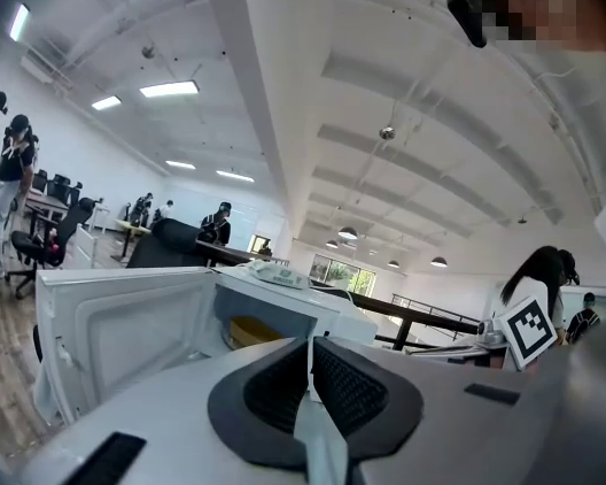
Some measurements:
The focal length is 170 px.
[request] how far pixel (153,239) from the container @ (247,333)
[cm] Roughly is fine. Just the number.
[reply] 91
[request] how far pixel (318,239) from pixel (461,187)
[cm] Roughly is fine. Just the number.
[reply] 482
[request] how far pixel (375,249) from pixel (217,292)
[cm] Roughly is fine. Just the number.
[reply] 689
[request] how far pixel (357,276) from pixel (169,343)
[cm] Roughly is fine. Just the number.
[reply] 647
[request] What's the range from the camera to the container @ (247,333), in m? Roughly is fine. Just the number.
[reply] 0.46
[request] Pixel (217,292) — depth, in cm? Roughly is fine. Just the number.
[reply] 45
